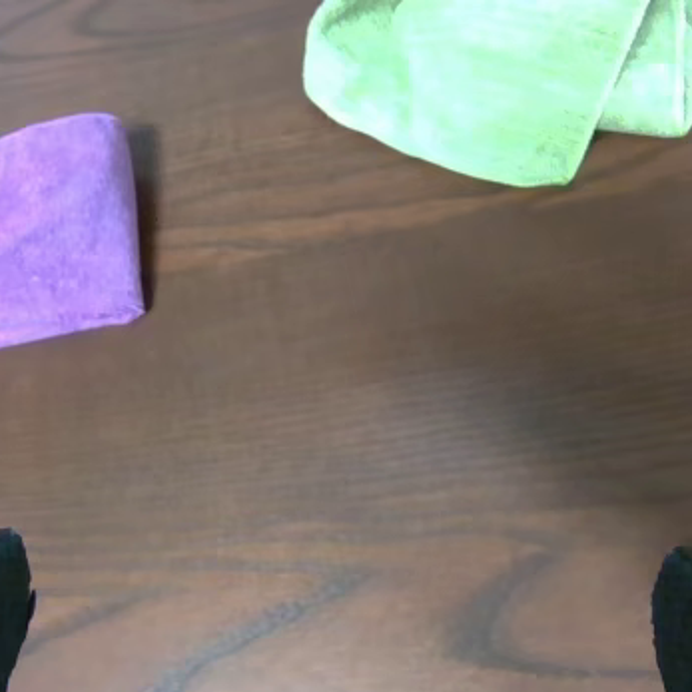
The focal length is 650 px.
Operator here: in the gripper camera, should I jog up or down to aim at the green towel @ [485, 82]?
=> Move the hand up.
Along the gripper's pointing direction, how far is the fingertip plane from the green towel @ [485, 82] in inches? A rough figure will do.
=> 13 in forward.
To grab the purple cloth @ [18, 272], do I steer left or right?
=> Left, I think.
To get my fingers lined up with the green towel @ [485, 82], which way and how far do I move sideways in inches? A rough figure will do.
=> It comes to 3 in right.
